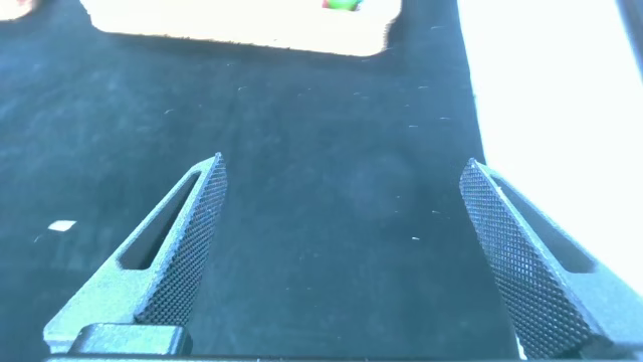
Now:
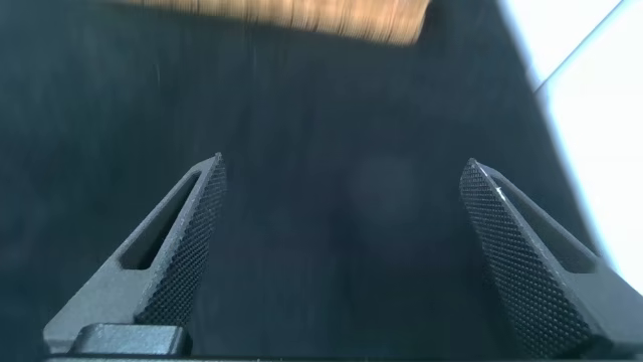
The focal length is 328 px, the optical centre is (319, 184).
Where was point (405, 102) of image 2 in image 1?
[361, 119]
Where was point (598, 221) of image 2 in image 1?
hidden
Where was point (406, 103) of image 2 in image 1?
[361, 120]
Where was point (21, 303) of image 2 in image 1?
hidden
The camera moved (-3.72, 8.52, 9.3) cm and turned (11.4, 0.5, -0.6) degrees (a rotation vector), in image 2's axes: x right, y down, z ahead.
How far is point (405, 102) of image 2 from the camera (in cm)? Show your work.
Same point in image 1: (361, 119)
Lens distortion: small
With the camera's turn undone = (361, 119) rotated by (-11.4, -0.5, 0.6) degrees = (358, 186)
Parallax in y = 186 − 102 = 84 px
Pixels from centre = 186 − 184 = 2 px
Depth = (focal length × move down − pixels from centre × move ahead) ÷ parallax = (328 × 8.52 − 2 × 9.3) ÷ 84 = (2794.56 − 18.6) ÷ 84 = 2775.96 ÷ 84 = 33.0 cm
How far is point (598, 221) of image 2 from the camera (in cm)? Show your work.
Same point in image 1: hidden, so can't triangulate
Estimated depth ≈ 29.9 cm
